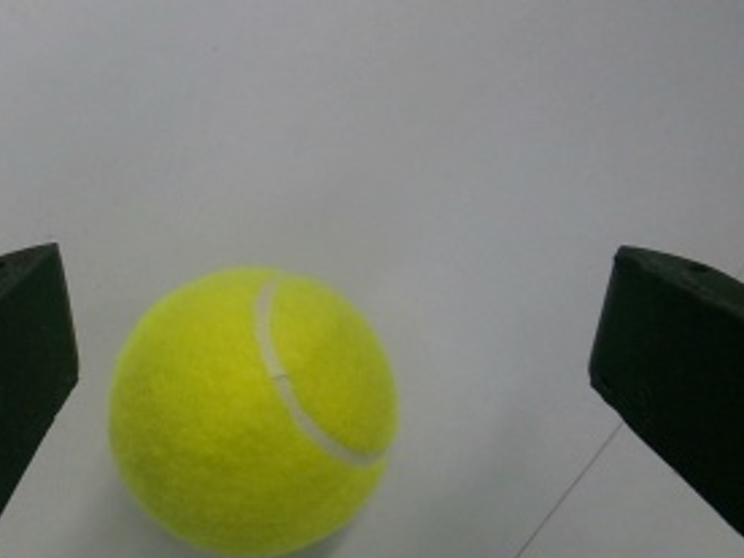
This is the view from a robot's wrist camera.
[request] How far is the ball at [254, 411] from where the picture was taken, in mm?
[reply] About 109 mm
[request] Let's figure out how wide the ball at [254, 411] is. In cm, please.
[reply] About 5.9 cm
